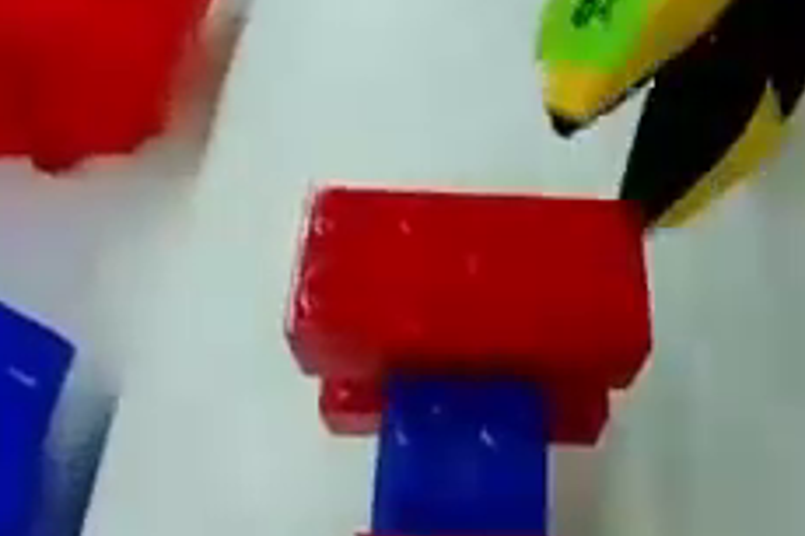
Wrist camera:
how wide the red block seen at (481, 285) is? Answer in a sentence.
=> Edge to edge, the red block seen at (481, 285) spans 3.2 cm.
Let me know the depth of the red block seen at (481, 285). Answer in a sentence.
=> In camera coordinates, the red block seen at (481, 285) has a depth of 12.8 cm.
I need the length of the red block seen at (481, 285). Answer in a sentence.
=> The length of the red block seen at (481, 285) is about 6.2 cm.
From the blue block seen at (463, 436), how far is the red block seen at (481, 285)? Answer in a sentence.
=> The red block seen at (481, 285) lies at a distance from the blue block seen at (463, 436) of about 2.7 cm.
